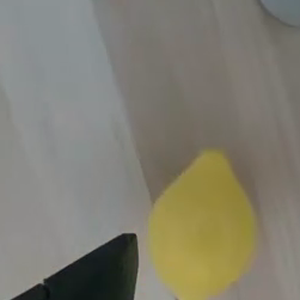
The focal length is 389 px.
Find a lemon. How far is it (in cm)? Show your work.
Location: (202, 227)
Edge pixels: (172, 182), (232, 283)
Size in the image = √((232 − 172)² + (283 − 182)²) = 117 px
Real size ≈ 4.4 cm
Distance = focal length × real size / size in the image = 389 × 4.4 / 117 = 14.6 cm
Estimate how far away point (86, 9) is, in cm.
15.5
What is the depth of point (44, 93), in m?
0.16
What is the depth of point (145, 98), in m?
0.16
